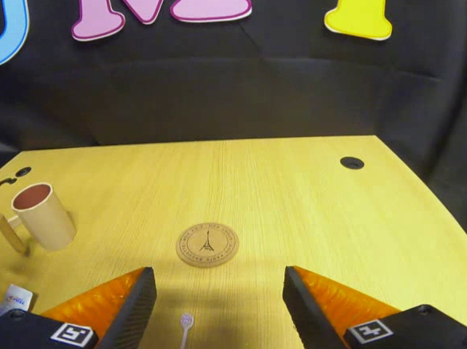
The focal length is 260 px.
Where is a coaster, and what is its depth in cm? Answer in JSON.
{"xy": [208, 242], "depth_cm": 35.0}
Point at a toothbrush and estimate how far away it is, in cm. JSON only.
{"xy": [187, 318], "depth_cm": 24.2}
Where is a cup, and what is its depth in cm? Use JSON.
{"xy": [41, 214], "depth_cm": 31.0}
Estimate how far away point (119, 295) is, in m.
0.111
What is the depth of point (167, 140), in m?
0.624
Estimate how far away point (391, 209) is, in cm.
35.2
